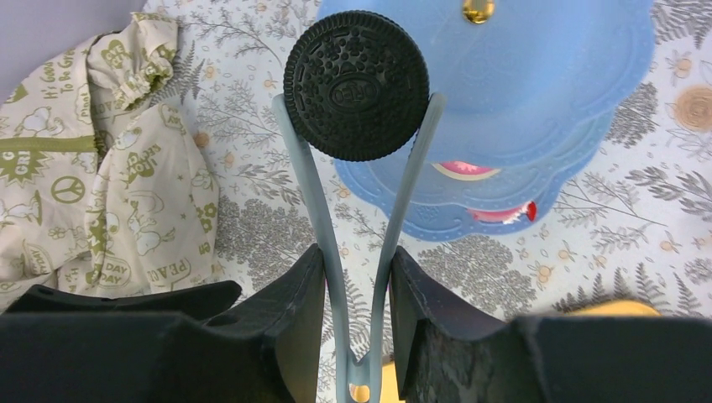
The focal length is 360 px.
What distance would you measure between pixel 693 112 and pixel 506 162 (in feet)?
0.962

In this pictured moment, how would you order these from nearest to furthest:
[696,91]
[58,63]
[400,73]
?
[400,73], [696,91], [58,63]

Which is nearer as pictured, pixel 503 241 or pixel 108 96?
pixel 503 241

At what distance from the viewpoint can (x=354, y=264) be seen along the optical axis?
0.397 m

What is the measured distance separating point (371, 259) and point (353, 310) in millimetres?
61

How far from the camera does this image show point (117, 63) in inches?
15.92

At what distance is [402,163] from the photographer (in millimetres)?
267

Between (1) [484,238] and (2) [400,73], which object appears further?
(1) [484,238]

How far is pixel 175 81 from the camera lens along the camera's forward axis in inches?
17.33

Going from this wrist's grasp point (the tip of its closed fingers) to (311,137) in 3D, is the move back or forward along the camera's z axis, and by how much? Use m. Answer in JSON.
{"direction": "back", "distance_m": 0.033}

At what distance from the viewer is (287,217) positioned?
41.2 cm

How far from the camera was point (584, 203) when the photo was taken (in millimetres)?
348

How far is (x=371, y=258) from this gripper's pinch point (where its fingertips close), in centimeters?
24.7

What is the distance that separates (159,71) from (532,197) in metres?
0.411

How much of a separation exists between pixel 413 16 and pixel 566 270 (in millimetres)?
294

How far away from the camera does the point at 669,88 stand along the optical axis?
0.332 meters

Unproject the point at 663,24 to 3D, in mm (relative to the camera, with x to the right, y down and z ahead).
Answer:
(281, -167, 332)

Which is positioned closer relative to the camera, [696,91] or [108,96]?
[696,91]

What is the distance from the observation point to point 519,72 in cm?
17.3

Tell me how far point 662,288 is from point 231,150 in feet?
1.527

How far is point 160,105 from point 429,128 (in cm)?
36.6

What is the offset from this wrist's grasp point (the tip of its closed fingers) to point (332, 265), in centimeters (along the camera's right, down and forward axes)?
(-1.0, 0.4, -1.2)

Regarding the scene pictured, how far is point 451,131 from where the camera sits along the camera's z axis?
0.176m

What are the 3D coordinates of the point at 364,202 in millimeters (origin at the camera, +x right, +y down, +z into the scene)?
(6, -3, 393)

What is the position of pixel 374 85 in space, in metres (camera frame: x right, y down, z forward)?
(0.005, -0.036, 0.107)

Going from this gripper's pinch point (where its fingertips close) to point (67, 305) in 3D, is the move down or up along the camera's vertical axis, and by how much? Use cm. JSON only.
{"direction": "down", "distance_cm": 4.0}

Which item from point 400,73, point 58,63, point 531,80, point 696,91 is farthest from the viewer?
point 58,63
